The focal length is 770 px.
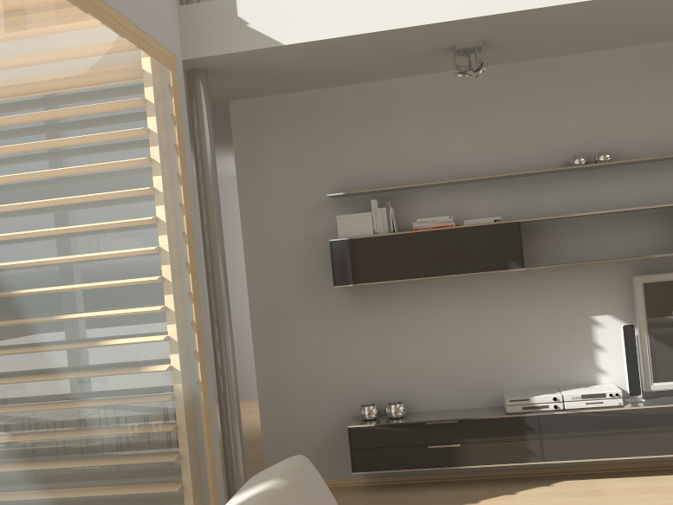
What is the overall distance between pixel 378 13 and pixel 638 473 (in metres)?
3.23

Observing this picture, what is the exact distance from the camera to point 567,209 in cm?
501

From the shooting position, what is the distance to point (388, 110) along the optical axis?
5.18 meters

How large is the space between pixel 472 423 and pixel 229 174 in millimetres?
5157

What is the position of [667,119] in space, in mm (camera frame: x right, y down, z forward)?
(2104, -842, 4935)

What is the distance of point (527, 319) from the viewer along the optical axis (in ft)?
16.6

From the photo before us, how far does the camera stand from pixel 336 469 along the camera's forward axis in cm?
522

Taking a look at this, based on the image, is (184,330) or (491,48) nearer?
(184,330)

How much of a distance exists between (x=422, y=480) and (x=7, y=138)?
12.0ft

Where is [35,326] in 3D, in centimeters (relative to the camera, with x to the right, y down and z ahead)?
(-97, 24, 246)

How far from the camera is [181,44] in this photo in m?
4.25

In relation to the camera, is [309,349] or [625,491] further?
[309,349]

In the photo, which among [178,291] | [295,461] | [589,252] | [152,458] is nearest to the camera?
[295,461]

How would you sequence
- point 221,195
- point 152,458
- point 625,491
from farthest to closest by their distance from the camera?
point 221,195, point 625,491, point 152,458

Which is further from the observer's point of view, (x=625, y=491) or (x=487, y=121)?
(x=487, y=121)

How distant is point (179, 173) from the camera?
4.01 meters

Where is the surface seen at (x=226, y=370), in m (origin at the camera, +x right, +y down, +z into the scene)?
(-0.63, 0.68, 4.40)

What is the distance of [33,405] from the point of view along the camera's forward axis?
2401 mm

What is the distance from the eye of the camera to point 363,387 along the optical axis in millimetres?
5194

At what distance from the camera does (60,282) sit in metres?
2.65

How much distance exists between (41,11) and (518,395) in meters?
3.55

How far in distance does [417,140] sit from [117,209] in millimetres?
2512

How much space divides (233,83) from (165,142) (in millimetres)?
1152
